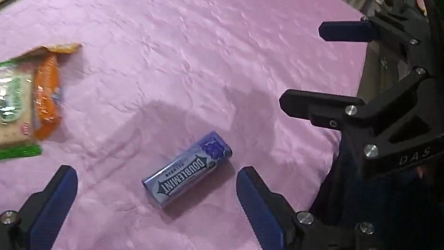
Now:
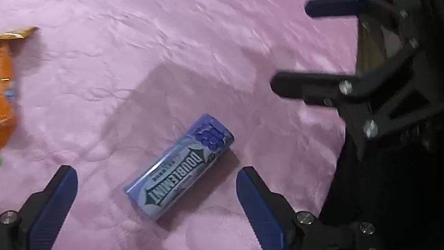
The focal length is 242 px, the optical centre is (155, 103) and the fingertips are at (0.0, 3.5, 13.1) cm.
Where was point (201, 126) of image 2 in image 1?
[208, 140]
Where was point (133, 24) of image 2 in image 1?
[163, 52]
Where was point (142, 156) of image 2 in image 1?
[159, 158]
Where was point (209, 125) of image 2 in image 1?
[213, 139]
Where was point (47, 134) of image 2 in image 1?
[85, 133]
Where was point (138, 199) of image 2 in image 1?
[152, 189]
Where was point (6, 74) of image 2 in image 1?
[53, 81]
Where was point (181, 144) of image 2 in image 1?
[190, 152]
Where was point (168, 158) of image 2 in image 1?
[178, 161]
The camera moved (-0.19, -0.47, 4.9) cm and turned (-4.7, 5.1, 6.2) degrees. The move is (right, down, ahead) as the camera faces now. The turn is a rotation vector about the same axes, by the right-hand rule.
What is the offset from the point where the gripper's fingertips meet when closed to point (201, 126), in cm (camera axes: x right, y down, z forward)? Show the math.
Same point in image 1: (208, 140)
Lens distortion: too large to triangulate
Estimated depth ≈ 15.8 cm
Right of the camera = (x − centre x) × depth ÷ focal length = (201 − 155) × 15.8 ÷ 242 = 3.0 cm
Down from the camera = (y − centre y) × depth ÷ focal length = (126 − 103) × 15.8 ÷ 242 = 1.5 cm
Offset = (right, down, depth) − fingertips = (3.0, 1.5, 15.8) − (0.0, 3.5, 13.1) = (3.0, -2.0, 2.7) cm
If I closed now, would that point be between the fingertips? no
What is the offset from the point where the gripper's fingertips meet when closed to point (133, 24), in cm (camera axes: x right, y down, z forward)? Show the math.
Same point in image 1: (163, 52)
Lens distortion: small
Without the rotation = (163, 52) rotated by (4.7, -5.1, -6.2) degrees = (135, 31)
Parallax in y = 31 − 24 = 7 px, too small to triangulate
Estimated depth ≈ 24.2 cm
Right of the camera ≈ -2.3 cm
Down from the camera ≈ -8.2 cm
Offset = (right, down, depth) − fingertips = (-2.3, -8.2, 24.2) − (0.0, 3.5, 13.1) = (-2.3, -11.7, 11.1) cm
If I closed now, would that point be between the fingertips? no
